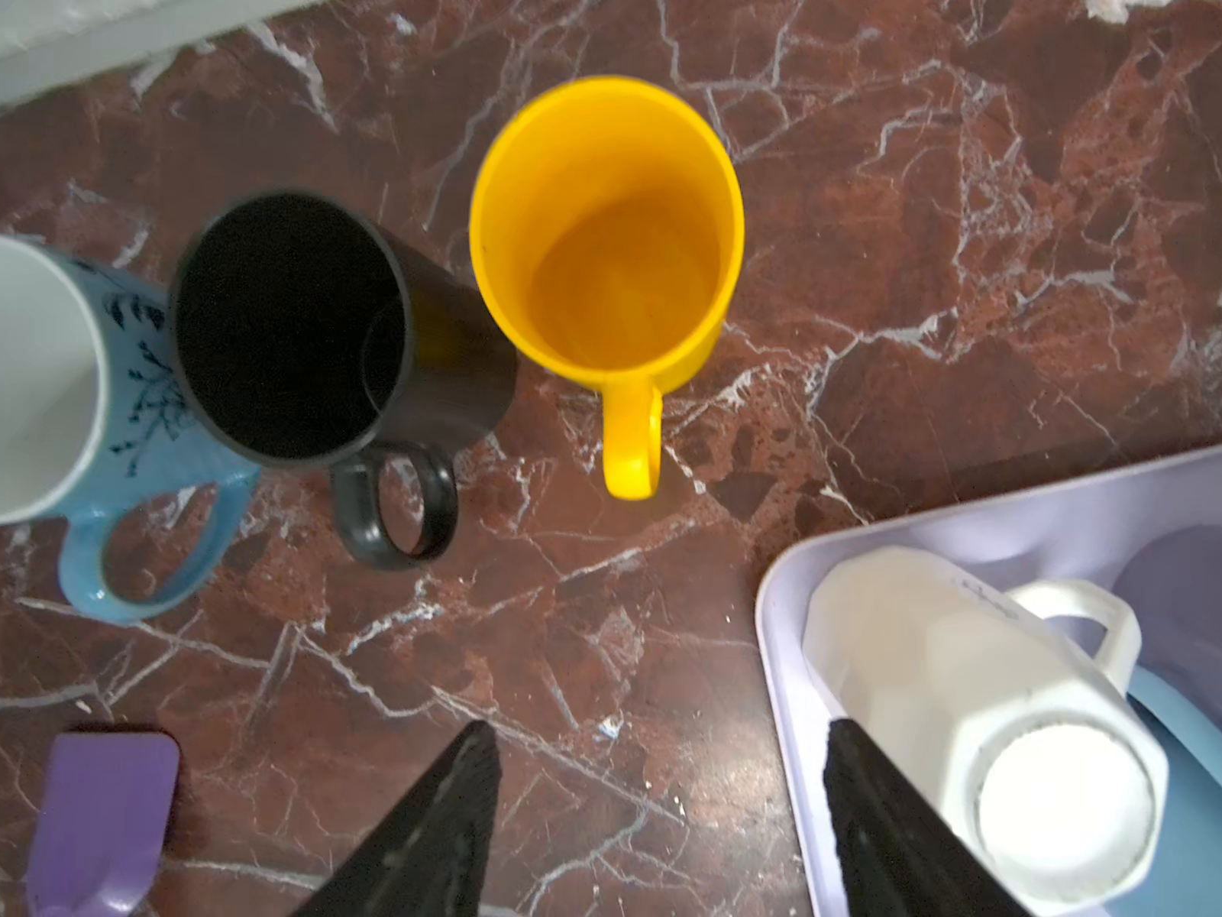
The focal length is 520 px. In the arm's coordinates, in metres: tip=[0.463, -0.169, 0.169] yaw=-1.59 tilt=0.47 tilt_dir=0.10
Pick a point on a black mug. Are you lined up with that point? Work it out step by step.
Black mug: pixel (304, 325)
Going straight down, the gripper lands at: (676, 568)
Gap right in the picture: about -0.151 m
Gap up in the picture: about 0.102 m
Picture right, in the arm's axes = (cos(yaw), sin(yaw)) = (cos(-1.59), sin(-1.59)) = (-0.019, -1.000)
Picture up, in the arm's axes = (-sin(yaw), cos(yaw)) = (1.000, -0.019)
Move = gap right * picture right + gap up * picture up = -0.151 * (-0.019, -1.000) + 0.102 * (1.000, -0.019) = (0.105, 0.149) m
Goal = tip + move = (0.463, -0.169) + (0.105, 0.149) = (0.568, -0.020) m
Length of the move = sqrt(0.105^2 + 0.149^2) = 0.182 m
Lined up (within 0.02 m)? 0.182 >= 0.02, so no
